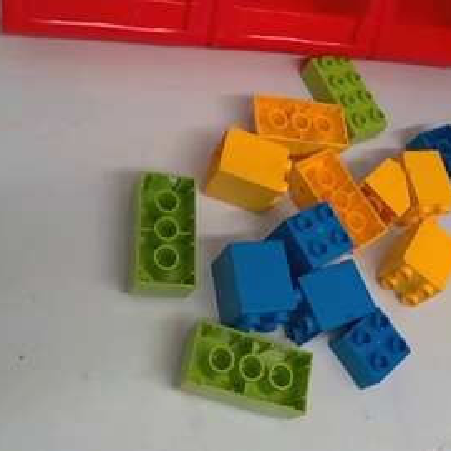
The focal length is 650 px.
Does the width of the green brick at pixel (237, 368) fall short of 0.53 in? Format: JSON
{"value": false}
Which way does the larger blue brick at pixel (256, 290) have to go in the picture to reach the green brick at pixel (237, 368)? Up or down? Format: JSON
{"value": "down"}
